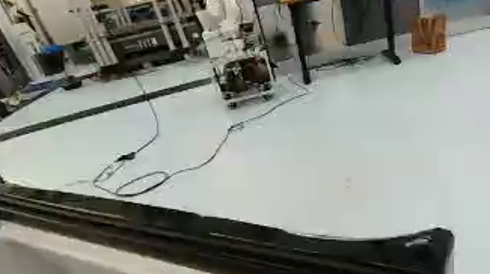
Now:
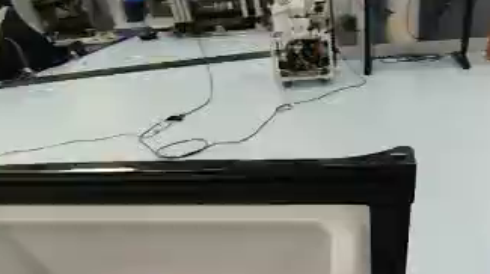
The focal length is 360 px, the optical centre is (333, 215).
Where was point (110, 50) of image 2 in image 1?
[35, 105]
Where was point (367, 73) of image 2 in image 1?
[307, 82]
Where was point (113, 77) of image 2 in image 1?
[48, 130]
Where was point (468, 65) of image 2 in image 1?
[398, 60]
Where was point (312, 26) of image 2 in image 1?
[247, 46]
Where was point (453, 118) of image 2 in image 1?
[397, 108]
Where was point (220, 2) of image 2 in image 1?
[144, 39]
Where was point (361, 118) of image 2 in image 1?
[313, 123]
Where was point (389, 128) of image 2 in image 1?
[342, 128]
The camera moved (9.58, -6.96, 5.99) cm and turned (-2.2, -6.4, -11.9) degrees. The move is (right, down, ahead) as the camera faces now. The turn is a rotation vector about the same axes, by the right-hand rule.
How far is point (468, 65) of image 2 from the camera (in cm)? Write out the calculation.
Match in image 1: (398, 60)
Lens distortion: small
With the camera's turn undone = (398, 60) rotated by (2.2, 6.4, 11.9) degrees = (476, 60)
Disparity in x = 476 - 468 = 8 px, too small to triangulate
Estimated depth ≈ 322.6 cm
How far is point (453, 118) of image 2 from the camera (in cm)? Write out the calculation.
Match in image 1: (397, 108)
Lens distortion: small
With the camera's turn undone = (397, 108) rotated by (2.2, 6.4, 11.9) degrees = (464, 110)
Disparity in x = 464 - 453 = 11 px
Pixels from centre = 464 - 333 = 131 px
Depth = (focal length × move right - pixels from centre × move ahead) / disparity = (360 × 9.58 - 131 × 5.99) / 11 = (3448.8 - 784.69) / 11 = 2664.11 / 11 = 242.2 cm
